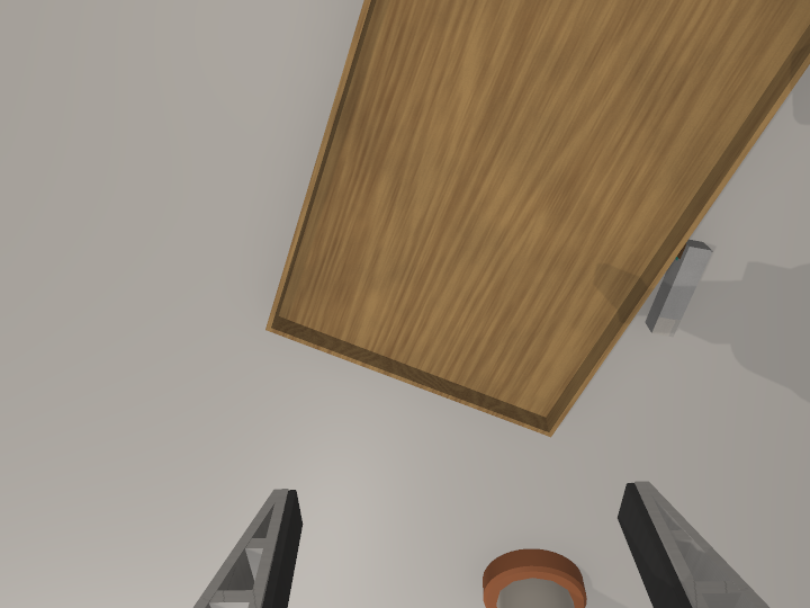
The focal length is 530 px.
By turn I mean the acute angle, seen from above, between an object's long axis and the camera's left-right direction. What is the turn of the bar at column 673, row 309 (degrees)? around 81°
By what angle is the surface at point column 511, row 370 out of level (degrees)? around 0°
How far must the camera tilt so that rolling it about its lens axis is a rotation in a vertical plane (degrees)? around 62°
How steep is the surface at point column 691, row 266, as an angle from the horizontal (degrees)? around 0°
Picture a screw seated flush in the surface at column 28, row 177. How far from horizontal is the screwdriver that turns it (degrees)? around 90°
